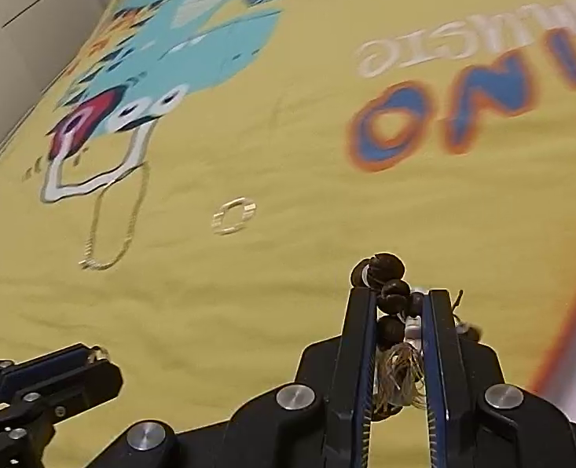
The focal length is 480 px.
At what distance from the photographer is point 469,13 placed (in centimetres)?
51.2

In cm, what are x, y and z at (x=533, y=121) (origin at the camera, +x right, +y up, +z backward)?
(19.2, 8.8, -33.9)

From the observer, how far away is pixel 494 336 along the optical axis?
0.836 feet

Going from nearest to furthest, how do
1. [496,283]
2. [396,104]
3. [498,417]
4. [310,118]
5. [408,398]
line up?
[498,417], [408,398], [496,283], [396,104], [310,118]

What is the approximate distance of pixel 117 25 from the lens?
1.282 meters

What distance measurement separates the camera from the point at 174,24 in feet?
3.279

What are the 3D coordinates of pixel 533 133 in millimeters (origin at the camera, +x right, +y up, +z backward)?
(187, 76, -333)

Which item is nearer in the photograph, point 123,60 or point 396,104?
point 396,104

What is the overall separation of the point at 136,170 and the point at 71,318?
0.203 m

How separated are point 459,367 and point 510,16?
1.691 feet

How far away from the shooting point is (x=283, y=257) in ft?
1.213

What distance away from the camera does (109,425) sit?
0.337m

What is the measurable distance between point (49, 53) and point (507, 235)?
72.53 inches

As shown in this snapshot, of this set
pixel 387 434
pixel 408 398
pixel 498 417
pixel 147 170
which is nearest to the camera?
pixel 498 417

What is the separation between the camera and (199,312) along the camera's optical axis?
37.3 cm

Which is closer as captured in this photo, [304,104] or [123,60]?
[304,104]

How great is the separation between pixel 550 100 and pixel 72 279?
0.495 metres

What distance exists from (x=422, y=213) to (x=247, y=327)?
0.491ft

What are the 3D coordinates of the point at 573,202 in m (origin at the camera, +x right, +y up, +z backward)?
(0.188, 0.018, -0.281)

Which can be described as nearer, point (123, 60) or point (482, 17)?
point (482, 17)

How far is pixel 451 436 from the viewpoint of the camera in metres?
0.068

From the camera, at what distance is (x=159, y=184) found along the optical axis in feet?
1.717

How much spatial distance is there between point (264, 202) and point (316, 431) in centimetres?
35.1
